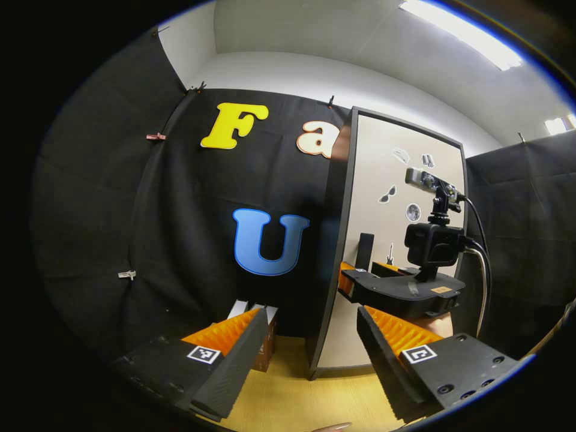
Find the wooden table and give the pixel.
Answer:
(300, 396)

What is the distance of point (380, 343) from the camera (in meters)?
0.078

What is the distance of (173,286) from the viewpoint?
0.705m

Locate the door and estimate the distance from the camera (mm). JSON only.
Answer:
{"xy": [387, 172], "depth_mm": 395}

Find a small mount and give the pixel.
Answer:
(439, 217)

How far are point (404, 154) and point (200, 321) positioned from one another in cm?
106.6

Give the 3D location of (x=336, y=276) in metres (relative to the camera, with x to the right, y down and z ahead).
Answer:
(0.102, 0.148, 0.381)

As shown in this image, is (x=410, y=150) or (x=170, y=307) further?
(x=170, y=307)

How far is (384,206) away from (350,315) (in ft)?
0.995

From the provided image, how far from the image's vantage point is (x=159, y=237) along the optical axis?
721 millimetres

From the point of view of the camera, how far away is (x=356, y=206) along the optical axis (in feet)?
1.286

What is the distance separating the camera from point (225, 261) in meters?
0.753

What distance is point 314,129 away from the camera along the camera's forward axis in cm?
87.1

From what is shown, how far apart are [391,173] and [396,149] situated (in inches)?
3.17

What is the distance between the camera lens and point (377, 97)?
1.016 meters

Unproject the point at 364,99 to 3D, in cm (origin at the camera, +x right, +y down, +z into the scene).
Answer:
(48.1, -89.4, 99.3)

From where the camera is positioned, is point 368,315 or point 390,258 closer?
point 368,315

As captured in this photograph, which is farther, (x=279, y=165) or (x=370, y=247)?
(x=279, y=165)

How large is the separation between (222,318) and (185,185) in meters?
0.693

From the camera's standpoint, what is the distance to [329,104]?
0.908 meters
